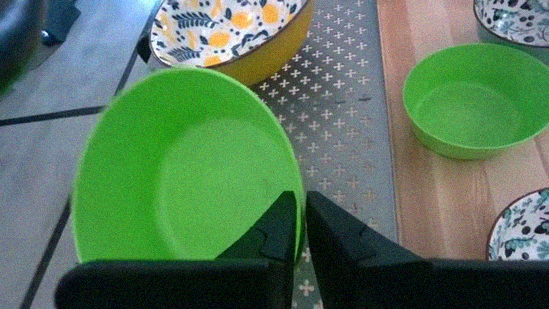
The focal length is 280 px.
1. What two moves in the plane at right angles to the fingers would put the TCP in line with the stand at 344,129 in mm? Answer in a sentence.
I'd say 32 mm to the right and 13 mm up.
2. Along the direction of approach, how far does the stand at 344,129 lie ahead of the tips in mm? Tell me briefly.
Estimated 72 mm.
